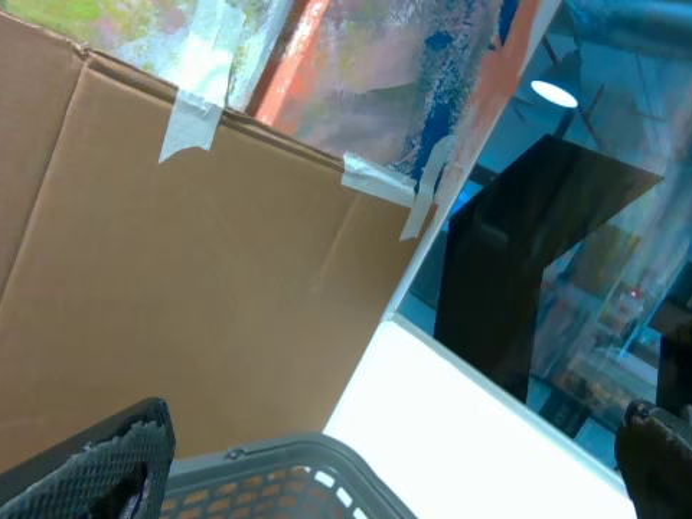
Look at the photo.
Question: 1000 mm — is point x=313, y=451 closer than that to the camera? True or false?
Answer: true

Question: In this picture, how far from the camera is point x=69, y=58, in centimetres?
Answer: 39.5

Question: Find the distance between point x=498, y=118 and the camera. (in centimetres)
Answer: 85.1

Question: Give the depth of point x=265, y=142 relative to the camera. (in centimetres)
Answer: 54.8

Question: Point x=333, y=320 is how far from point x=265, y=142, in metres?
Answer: 0.356

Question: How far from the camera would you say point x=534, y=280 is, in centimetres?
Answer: 77.2

